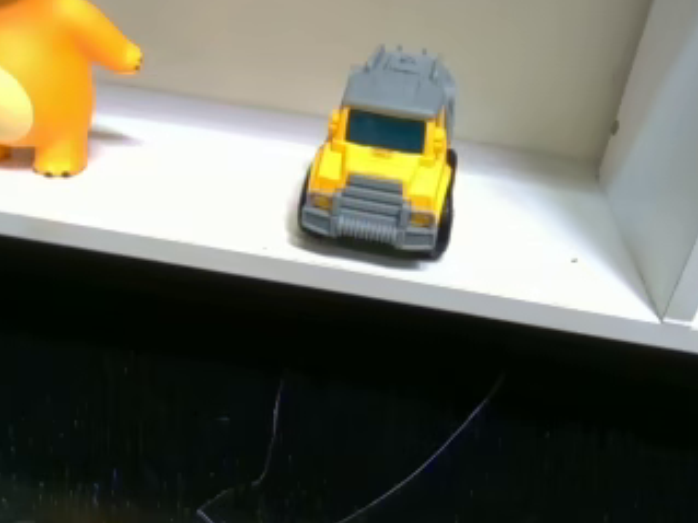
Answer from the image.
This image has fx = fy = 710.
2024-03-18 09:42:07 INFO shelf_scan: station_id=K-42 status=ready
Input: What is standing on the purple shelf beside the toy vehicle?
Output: The shelf is white, not purple.
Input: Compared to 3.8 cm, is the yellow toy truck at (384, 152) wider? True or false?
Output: true
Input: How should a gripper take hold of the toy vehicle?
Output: Grasp it gently by its sides.
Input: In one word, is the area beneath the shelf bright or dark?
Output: Dark
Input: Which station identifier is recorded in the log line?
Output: The recorded station identifier is K-42.
